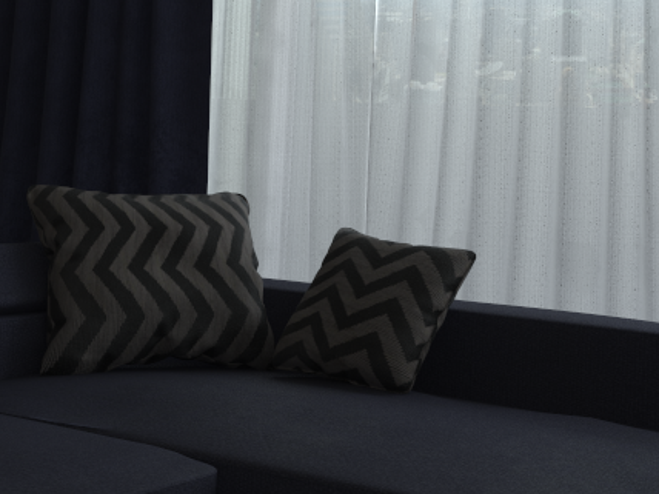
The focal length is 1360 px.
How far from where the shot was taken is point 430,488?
2.36 meters

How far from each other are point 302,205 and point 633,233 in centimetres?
111

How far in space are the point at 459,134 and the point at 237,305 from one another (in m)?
0.96

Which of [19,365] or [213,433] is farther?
[19,365]

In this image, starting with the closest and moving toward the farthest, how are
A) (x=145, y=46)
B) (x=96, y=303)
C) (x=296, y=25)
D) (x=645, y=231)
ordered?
(x=96, y=303) < (x=645, y=231) < (x=296, y=25) < (x=145, y=46)

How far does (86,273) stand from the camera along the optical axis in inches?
130

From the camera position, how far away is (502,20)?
152 inches

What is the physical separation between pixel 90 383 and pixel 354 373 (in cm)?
59

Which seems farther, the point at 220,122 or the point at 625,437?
the point at 220,122

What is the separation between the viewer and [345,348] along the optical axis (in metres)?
3.17

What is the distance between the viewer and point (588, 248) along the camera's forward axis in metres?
3.76

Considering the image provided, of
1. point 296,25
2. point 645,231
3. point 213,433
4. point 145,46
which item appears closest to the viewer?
point 213,433

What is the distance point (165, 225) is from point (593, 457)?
1304 millimetres

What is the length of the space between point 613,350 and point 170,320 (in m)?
1.04

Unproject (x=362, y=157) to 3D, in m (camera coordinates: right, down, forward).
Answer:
(0.10, -0.27, 4.15)

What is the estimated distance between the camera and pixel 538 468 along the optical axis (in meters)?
2.47

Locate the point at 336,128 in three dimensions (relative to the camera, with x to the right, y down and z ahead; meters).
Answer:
(0.02, -0.37, 4.23)

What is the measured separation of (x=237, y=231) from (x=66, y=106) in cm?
150

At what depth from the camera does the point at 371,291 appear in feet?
10.6

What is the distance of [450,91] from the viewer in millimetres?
3952

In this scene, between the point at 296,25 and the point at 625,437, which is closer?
the point at 625,437

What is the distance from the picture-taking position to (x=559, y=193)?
374 centimetres

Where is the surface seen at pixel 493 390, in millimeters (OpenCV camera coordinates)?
(378, 325, 3186)
